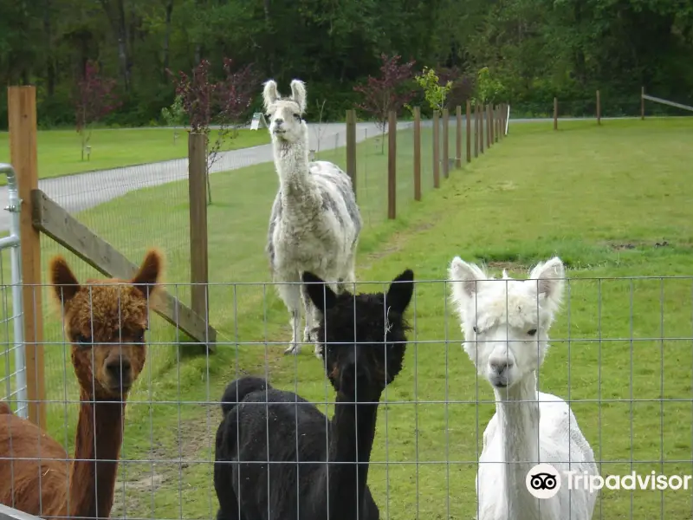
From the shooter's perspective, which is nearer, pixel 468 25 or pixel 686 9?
pixel 686 9

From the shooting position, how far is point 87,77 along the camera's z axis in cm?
4357

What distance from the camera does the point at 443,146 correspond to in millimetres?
23884

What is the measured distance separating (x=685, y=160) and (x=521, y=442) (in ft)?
76.3

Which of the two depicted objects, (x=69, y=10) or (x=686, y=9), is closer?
(x=686, y=9)

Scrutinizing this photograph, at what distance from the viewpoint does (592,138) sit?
1411 inches

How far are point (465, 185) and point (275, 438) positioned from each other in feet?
59.0

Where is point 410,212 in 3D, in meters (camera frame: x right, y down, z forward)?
(1.12, -0.83, 17.27)

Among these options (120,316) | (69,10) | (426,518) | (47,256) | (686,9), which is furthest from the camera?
(69,10)

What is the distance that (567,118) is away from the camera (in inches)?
2028

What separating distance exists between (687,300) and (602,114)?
146 feet

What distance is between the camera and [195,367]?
7.77m

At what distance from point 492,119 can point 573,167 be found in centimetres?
1181

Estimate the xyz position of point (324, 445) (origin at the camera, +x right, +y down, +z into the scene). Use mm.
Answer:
(-92, 776, 4077)

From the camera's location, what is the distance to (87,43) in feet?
208

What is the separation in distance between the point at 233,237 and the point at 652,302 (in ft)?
14.4

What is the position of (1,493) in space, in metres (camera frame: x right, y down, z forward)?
(-1.41, 0.95, 3.96)

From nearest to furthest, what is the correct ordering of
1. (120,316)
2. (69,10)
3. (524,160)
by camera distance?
(120,316), (524,160), (69,10)

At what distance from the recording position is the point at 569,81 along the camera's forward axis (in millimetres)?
57906

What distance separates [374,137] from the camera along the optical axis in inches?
893

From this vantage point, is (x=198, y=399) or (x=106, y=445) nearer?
(x=106, y=445)

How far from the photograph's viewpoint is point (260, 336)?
8957 mm

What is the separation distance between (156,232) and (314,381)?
1.90m
